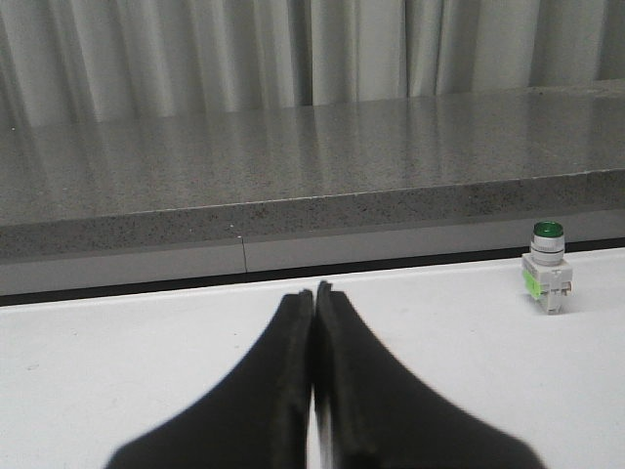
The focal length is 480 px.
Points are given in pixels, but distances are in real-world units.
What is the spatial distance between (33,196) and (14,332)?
178 millimetres

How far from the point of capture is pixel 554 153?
0.582 meters

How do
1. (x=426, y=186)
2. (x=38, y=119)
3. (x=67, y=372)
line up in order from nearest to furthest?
(x=67, y=372) → (x=426, y=186) → (x=38, y=119)

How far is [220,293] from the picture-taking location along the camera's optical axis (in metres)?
0.526

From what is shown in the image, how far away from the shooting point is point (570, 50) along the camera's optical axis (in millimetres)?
1151

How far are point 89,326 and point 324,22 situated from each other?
0.783 meters

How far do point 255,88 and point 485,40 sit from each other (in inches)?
21.04

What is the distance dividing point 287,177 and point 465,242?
222 mm

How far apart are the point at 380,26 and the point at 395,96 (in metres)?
0.152

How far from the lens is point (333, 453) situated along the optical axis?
7.4 cm

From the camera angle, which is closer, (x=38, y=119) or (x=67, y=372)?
(x=67, y=372)

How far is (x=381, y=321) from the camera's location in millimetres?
453

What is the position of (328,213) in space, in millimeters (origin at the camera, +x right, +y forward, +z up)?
(16, 513, -1)

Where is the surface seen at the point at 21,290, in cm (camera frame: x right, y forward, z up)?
(-31.9, 53.0, -8.5)

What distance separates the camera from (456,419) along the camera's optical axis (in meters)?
0.067

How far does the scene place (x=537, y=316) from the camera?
0.442m

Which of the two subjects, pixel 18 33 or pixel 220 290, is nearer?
pixel 220 290

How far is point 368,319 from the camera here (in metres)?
0.458

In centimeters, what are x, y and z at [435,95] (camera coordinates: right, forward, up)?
(28.3, 111.9, 27.3)

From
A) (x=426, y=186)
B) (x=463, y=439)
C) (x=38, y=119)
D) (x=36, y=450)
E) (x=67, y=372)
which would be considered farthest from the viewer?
(x=38, y=119)

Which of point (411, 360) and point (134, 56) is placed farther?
point (134, 56)

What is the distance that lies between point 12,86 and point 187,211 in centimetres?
79.1

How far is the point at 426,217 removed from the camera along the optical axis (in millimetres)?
519
